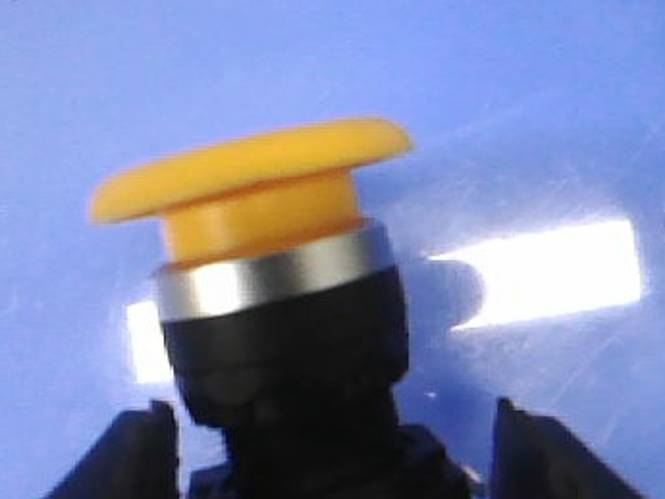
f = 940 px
foreground pick, point x=228, y=365 vs point x=575, y=245: point x=228, y=365
point x=577, y=259 camera range (m): 0.163
farther from viewpoint point x=315, y=145 vs point x=585, y=93: point x=585, y=93
point x=10, y=361 depth (m): 0.171
point x=475, y=455 camera range (m): 0.161
dist point x=475, y=455 to point x=575, y=245 (m): 0.040
